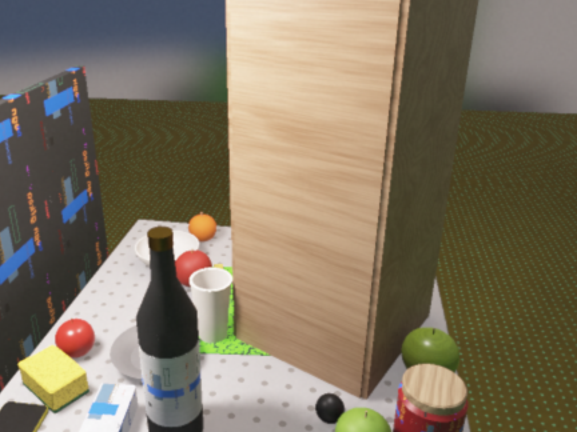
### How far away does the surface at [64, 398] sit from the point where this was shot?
0.764 m

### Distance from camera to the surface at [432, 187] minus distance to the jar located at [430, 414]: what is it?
0.126 m

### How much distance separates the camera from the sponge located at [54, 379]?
0.764 m

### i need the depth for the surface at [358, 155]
0.674 m

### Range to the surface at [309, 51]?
0.656 m

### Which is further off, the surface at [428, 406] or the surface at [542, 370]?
The surface at [542, 370]

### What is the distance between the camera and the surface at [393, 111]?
0.634 m

